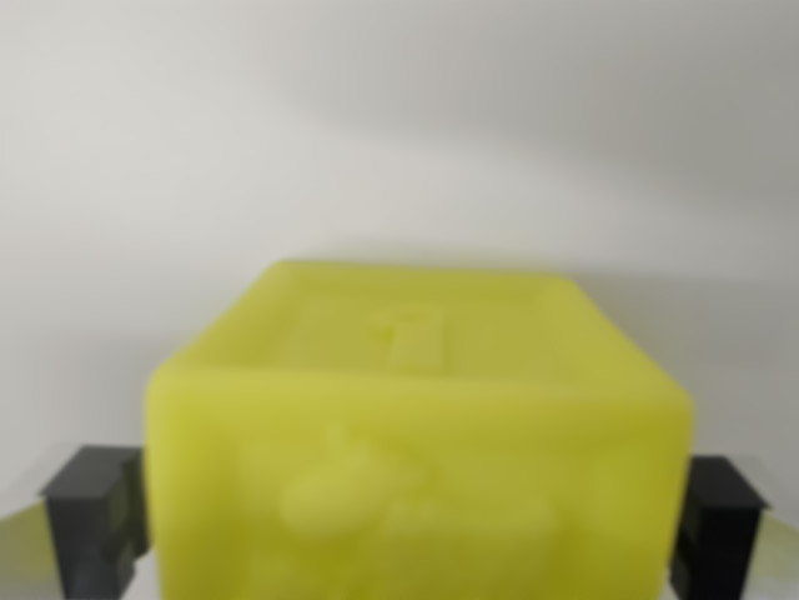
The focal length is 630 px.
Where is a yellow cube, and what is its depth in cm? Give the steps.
Pixel: (378, 431)
Edges: (147, 431), (689, 431)
Size in pixels = 689 - 147 = 542 px
Real size ≈ 5.8 cm
Depth = focal length · real size / size in pixels = 630 · 5.8 / 542 = 6.7 cm
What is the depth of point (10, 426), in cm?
12.0
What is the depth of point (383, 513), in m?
0.069
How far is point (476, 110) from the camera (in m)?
0.104
